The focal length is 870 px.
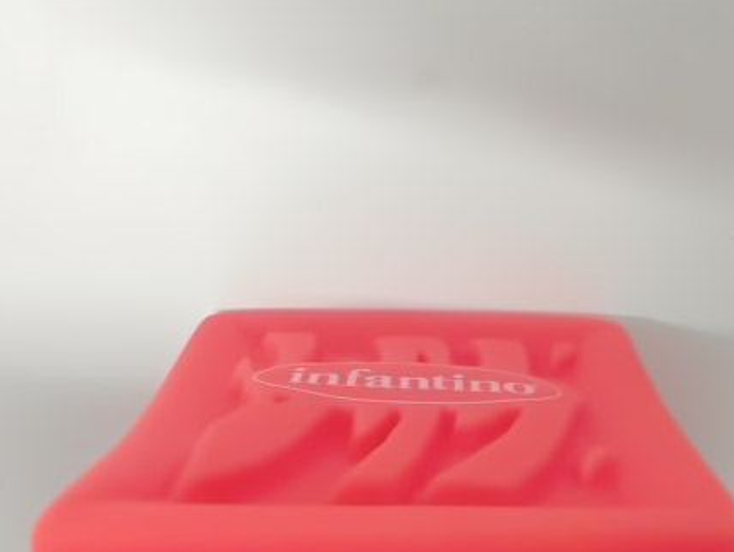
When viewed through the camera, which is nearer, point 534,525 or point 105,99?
point 534,525

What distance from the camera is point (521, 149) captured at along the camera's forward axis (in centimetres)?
10.7

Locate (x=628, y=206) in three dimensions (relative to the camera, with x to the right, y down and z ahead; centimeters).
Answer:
(3.2, -0.9, 10.7)

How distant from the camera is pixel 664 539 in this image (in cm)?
6.6

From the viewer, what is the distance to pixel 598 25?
0.338 ft

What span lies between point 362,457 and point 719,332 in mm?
55

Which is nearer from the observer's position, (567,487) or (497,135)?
(567,487)

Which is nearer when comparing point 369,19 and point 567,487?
point 567,487

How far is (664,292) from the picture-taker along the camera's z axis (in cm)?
11.0

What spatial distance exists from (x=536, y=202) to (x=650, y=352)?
25mm

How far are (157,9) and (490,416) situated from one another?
62mm

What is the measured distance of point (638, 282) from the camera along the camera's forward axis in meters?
0.11

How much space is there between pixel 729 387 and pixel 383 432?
0.05 metres

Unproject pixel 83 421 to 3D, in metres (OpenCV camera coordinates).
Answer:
(-0.038, 0.020, 0.119)

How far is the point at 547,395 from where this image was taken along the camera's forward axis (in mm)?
88

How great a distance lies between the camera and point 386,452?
0.261 feet

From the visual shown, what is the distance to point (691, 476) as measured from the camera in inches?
2.92

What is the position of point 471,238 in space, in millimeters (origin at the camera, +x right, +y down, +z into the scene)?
(13, -5, 110)

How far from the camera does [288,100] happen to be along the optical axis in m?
0.11

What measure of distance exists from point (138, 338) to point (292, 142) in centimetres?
3.3

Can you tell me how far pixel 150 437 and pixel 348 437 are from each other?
0.060 feet
